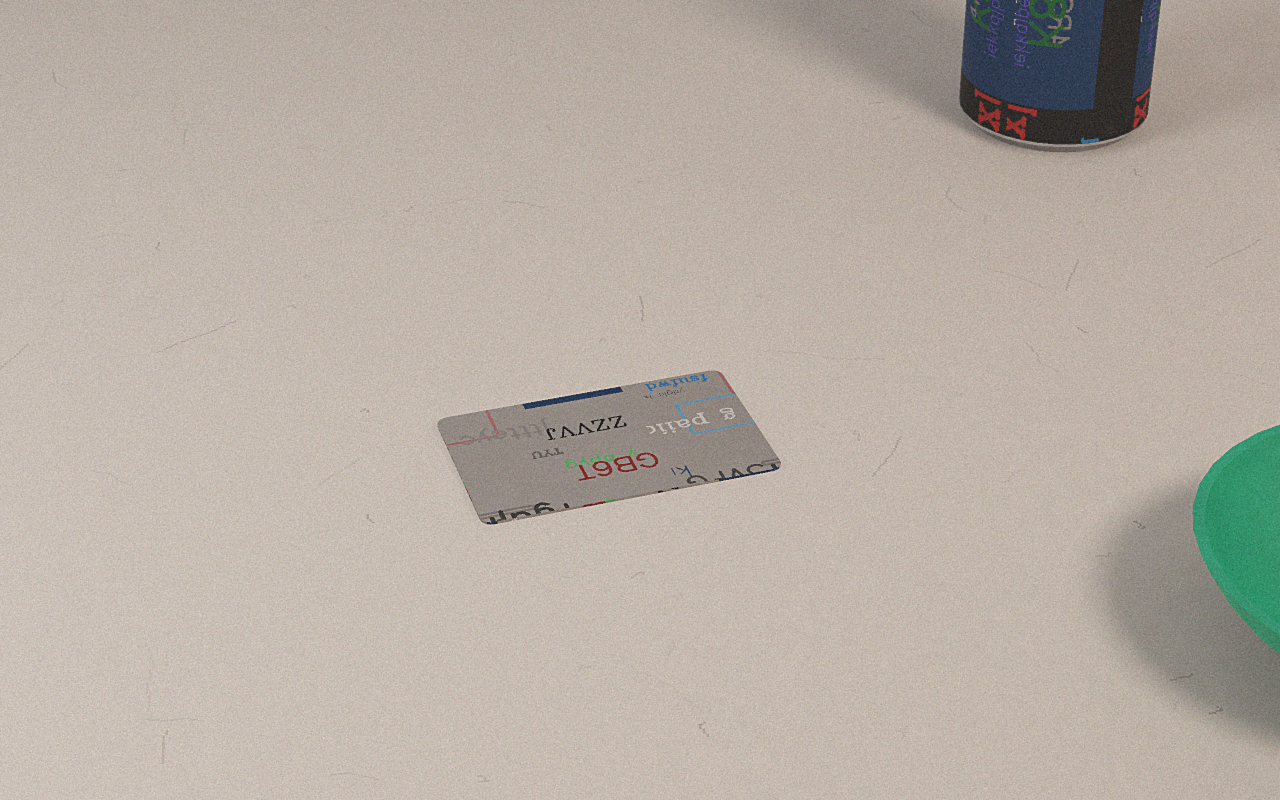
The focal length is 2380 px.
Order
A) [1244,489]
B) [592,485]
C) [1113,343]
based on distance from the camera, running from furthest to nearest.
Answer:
[1113,343] > [592,485] > [1244,489]

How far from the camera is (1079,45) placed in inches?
31.19

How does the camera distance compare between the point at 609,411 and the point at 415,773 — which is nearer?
the point at 415,773

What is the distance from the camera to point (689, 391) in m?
0.690

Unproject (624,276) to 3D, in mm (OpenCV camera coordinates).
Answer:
(-5, -39, 748)

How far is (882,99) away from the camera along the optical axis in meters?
0.855

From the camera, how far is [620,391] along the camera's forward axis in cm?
69.0

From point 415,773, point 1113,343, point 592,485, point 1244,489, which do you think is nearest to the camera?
point 415,773

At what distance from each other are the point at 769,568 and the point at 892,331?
0.415 feet

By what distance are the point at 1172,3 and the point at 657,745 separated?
18.88 inches

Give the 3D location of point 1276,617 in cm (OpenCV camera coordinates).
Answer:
(15.8, 5.4, 58.9)

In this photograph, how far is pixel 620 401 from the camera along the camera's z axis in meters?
0.685

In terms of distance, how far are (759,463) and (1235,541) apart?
13.2cm

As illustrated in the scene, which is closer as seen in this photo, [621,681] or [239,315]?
[621,681]

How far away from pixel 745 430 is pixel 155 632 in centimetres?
17.6

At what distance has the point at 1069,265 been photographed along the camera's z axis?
752 mm

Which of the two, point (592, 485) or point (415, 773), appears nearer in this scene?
point (415, 773)

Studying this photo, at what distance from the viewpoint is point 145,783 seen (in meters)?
0.551

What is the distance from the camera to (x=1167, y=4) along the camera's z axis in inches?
36.40

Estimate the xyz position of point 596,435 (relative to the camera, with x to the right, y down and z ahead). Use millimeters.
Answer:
(-12, 10, 670)

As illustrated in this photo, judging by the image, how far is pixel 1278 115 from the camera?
84.1cm

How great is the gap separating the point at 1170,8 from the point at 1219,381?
0.896 ft

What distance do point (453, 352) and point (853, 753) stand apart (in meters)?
0.210
